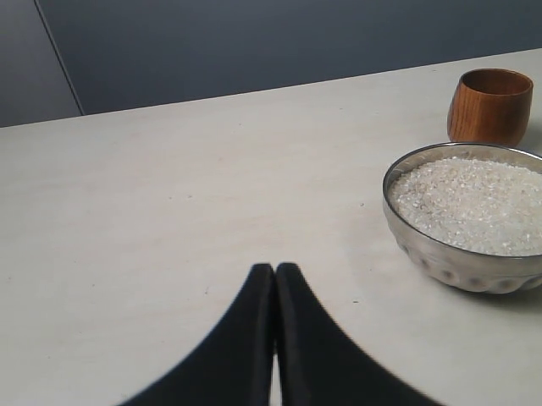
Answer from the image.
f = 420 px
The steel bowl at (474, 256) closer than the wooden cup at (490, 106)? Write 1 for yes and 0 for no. 1
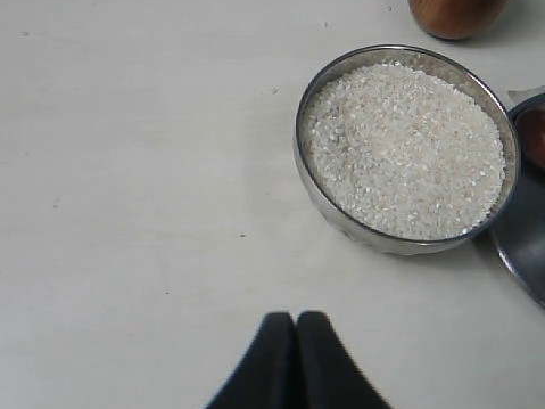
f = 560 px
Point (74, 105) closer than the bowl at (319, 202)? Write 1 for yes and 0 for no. 0
